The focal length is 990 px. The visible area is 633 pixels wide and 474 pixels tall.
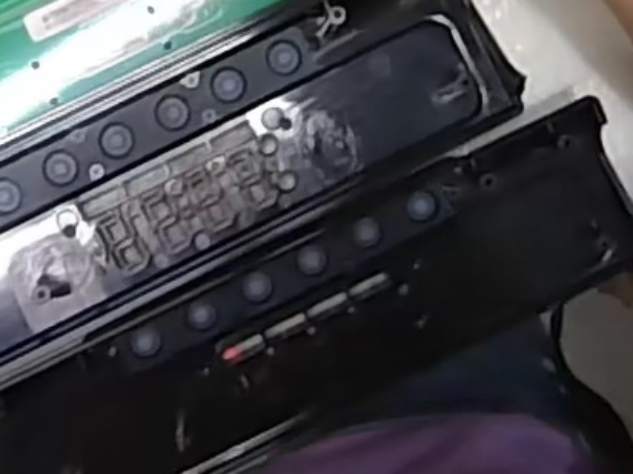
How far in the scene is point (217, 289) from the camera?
35.1 cm

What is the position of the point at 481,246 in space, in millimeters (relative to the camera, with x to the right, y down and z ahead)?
(60, 3, 366)

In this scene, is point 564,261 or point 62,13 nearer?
point 62,13

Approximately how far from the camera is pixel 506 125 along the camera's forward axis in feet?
1.167

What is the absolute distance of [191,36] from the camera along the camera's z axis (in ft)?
1.113

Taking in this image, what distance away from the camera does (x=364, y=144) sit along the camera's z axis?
351 millimetres

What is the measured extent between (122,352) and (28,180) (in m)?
0.069

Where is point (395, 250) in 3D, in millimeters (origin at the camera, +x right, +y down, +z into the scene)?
(29, 5, 361)

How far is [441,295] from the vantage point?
36.8cm

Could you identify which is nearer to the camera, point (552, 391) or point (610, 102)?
point (610, 102)

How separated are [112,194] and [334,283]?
3.35 inches

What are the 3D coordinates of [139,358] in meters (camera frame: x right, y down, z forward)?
(-0.063, 0.042, 0.349)

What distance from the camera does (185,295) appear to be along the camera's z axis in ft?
1.144

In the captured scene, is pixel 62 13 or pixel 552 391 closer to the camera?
pixel 62 13

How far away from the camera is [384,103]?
352 mm

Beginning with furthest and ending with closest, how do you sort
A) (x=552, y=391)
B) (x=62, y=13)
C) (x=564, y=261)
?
(x=552, y=391) → (x=564, y=261) → (x=62, y=13)

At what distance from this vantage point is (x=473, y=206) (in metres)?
0.362

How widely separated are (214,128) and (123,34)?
1.79 inches

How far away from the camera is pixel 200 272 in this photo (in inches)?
13.73

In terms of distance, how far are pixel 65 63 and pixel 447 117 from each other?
13.6cm

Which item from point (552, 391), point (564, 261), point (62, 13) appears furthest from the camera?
point (552, 391)

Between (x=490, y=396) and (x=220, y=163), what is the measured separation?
0.307 metres
